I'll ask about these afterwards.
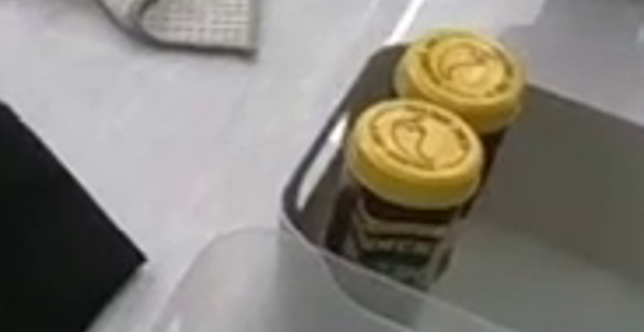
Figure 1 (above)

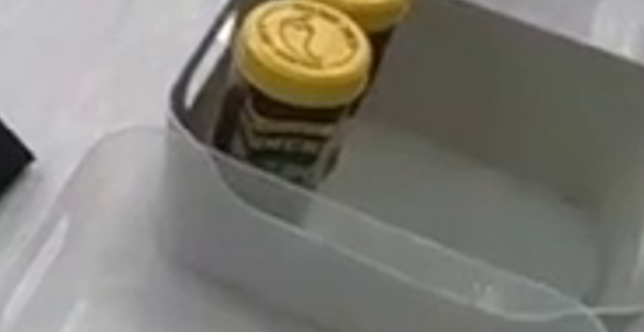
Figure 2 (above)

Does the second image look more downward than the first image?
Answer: yes
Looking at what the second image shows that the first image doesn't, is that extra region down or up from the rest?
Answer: down
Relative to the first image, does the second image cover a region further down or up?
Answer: down
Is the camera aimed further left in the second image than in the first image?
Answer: no
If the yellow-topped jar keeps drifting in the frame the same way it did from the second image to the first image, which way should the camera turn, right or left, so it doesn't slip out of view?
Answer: right
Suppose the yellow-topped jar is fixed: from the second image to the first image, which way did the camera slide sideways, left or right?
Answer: left
